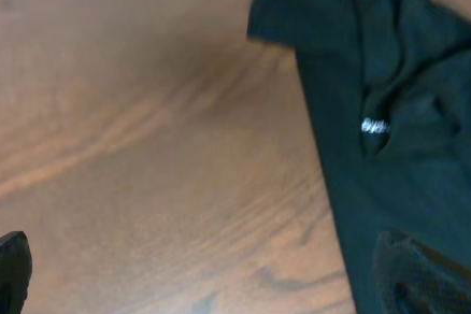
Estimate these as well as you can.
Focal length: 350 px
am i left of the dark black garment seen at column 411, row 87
Yes

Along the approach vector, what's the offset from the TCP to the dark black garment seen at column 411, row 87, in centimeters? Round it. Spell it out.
Twenty-eight centimetres

